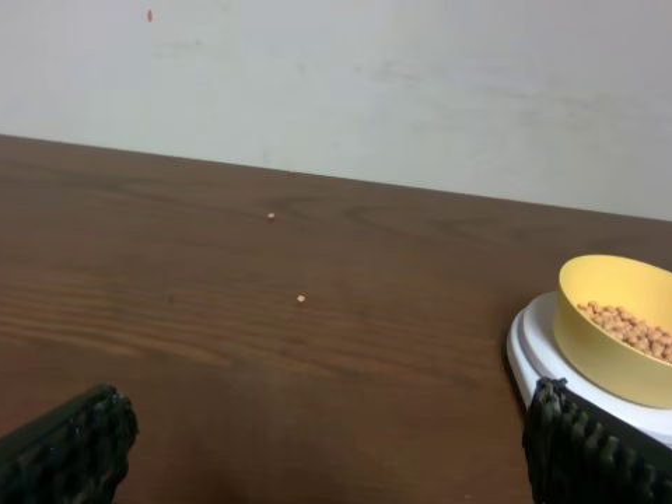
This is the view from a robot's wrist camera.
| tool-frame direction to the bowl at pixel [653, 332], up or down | down |
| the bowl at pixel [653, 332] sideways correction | 9 inches to the right |
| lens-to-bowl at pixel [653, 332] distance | 13 inches |
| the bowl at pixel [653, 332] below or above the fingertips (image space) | above |
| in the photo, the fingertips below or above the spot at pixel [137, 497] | above |
